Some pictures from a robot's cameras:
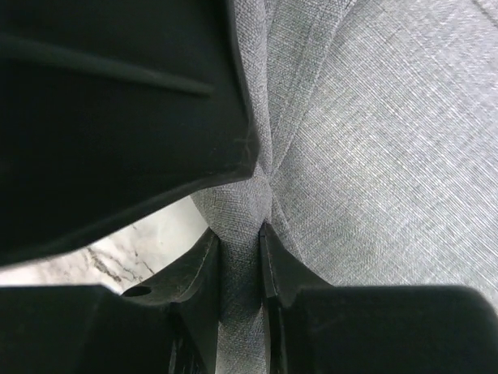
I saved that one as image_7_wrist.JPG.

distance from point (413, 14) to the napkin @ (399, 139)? approx. 5.2 centimetres
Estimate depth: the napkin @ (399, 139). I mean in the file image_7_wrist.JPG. approx. 14.2 centimetres
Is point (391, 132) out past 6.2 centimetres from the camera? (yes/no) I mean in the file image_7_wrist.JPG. yes
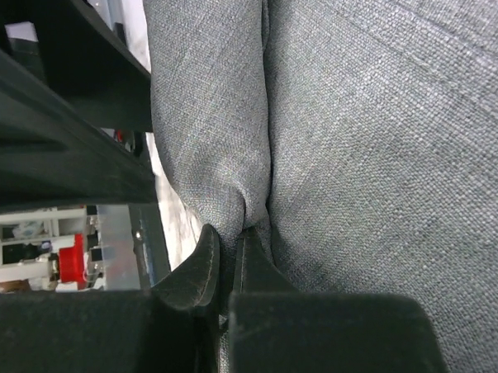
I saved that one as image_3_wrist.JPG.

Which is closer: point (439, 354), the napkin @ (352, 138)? point (439, 354)
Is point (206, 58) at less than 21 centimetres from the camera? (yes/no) yes
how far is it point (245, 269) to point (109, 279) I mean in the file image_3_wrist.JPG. approx. 67.4 centimetres
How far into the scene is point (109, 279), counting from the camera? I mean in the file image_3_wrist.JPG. approx. 67.4 centimetres
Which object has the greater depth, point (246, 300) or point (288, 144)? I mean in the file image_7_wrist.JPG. point (288, 144)
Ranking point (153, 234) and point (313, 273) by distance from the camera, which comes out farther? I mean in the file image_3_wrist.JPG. point (153, 234)
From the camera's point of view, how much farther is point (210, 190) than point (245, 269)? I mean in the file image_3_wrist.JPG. approx. 3.9 centimetres
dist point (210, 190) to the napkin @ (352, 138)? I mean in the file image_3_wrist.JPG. approx. 5.7 centimetres
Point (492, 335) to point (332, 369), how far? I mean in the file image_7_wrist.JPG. approx. 1.7 centimetres
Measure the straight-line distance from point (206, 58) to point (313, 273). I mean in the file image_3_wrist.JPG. approx. 9.4 centimetres
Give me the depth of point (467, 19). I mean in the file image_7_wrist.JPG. approx. 13.0 centimetres
